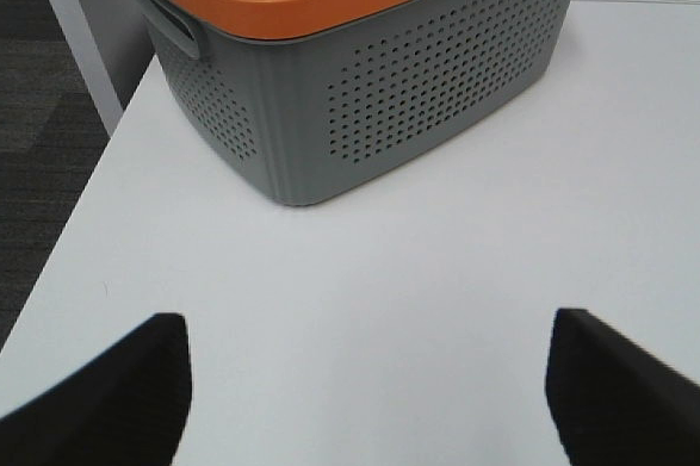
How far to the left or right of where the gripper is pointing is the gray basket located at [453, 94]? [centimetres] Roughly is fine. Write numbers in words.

Right eight centimetres.

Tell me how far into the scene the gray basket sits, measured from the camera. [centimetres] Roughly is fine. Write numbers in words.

Forty-eight centimetres.

